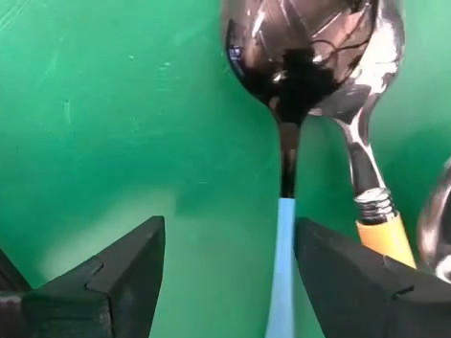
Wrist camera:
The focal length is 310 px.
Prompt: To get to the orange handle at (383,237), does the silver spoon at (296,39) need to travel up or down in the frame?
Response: down

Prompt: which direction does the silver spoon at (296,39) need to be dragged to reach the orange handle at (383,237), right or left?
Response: right

